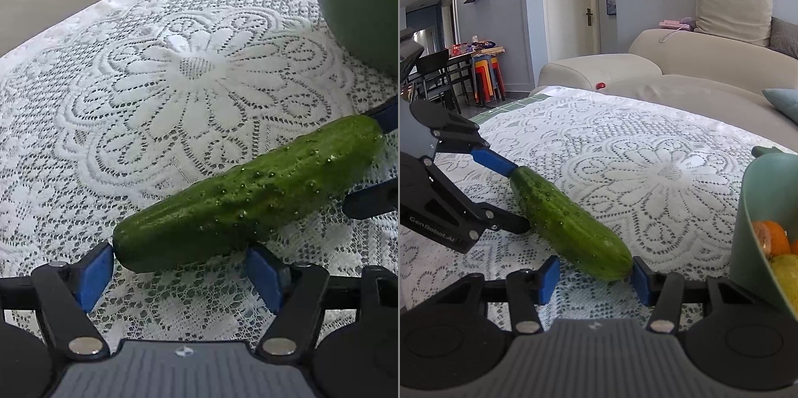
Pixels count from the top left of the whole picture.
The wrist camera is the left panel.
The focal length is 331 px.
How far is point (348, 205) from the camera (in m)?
0.155
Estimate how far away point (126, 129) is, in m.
0.247
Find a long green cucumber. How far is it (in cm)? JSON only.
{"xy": [252, 193], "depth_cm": 14.2}
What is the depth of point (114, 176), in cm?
21.9
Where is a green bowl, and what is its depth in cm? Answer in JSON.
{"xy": [372, 23], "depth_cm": 17.7}
